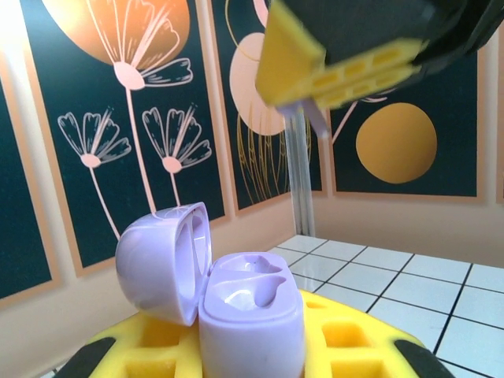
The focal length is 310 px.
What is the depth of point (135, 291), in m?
0.063
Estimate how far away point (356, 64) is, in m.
0.114
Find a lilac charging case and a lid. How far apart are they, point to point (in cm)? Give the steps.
Lilac charging case: at (246, 298), depth ~ 6.5 cm
Lid: at (163, 252), depth ~ 6.1 cm
Offset across the image ~ 1.9 cm
Depth offset = 6.5 - 6.1 = 0.4 cm
Straight-line distance = sqrt(offset across the image**2 + depth offset**2) = sqrt(1.9**2 + 0.4**2) = 1.9 cm
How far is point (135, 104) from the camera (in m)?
0.542
